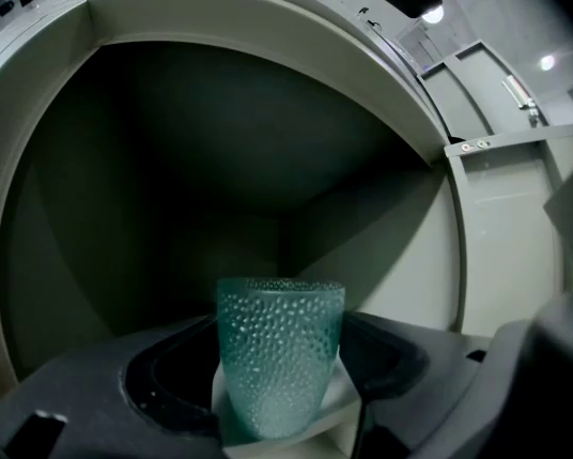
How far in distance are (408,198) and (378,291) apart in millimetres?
104

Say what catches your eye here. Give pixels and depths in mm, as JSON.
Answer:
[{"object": "teal dimpled cup", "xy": [280, 355], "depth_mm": 65}]

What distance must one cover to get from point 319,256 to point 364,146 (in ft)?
0.58

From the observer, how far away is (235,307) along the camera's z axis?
2.71 inches

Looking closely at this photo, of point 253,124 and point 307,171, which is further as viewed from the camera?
point 307,171

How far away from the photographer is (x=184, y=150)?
16.4 cm

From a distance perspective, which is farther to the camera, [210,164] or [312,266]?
[312,266]

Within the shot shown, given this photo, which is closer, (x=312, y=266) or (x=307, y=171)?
(x=307, y=171)

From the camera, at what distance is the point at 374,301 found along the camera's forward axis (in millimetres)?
161

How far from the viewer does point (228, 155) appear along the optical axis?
7.26 inches

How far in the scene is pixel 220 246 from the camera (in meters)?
0.36

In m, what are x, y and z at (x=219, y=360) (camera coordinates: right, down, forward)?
(-0.040, 0.079, 0.075)

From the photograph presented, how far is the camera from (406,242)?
14.1 cm

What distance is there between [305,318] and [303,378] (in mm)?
38

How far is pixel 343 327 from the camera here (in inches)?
3.12

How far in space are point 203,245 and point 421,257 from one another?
0.39 meters

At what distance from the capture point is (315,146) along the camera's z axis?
0.17m

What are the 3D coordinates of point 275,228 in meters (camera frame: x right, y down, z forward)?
(-0.029, -0.003, 0.417)
